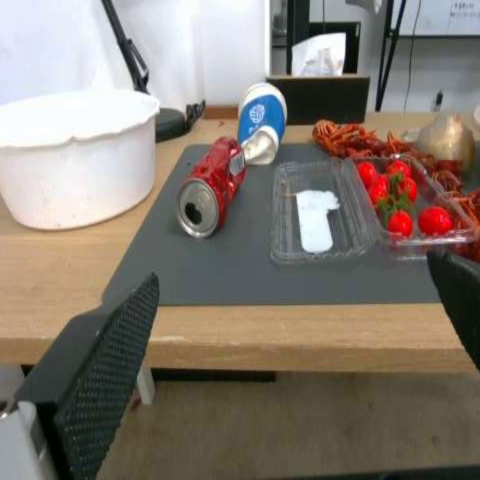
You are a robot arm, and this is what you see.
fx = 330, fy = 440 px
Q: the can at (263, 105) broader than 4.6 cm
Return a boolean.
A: true
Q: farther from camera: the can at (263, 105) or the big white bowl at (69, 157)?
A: can
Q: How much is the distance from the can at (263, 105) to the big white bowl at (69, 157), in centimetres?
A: 32.6
